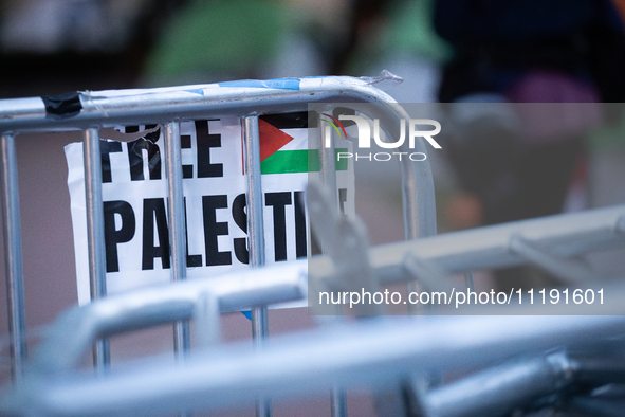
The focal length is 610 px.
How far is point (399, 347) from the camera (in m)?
0.49
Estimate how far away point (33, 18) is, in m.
1.22
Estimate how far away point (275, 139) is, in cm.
91.2
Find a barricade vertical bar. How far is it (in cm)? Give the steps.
Position in the image: (95, 232)
Edges: (89, 128), (102, 369)
Apparent size = √((102 - 89)² + (369 - 128)²) = 241 px
Physical size ≈ 33.0 cm
Depth = focal length · physical size / apparent size = 610 · 33.0 / 241 = 83.5 cm
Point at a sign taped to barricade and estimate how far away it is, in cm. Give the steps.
Position in the image: (201, 199)
Edges: (74, 227), (351, 163)
Apparent size = √((351 - 74)² + (227 - 163)²) = 284 px
Physical size ≈ 42.2 cm
Depth = focal length · physical size / apparent size = 610 · 42.2 / 284 = 90.6 cm
